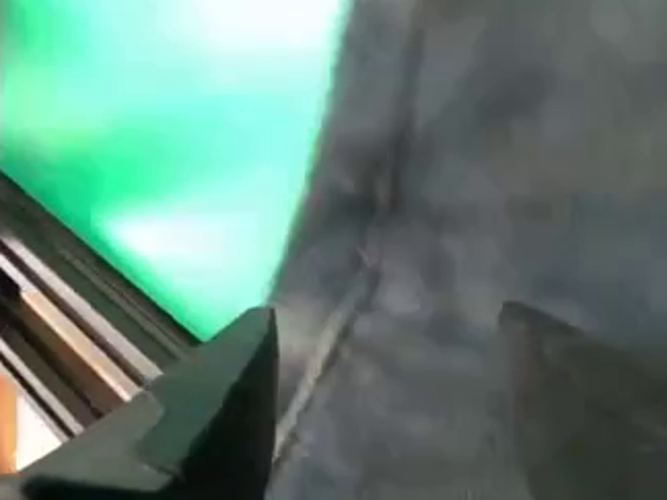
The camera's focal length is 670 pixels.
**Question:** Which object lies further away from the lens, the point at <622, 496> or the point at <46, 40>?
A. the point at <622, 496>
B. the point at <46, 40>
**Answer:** B.

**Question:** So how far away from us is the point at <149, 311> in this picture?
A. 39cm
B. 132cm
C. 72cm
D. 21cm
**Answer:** D.

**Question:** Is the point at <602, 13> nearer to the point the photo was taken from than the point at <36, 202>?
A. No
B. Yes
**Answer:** B.

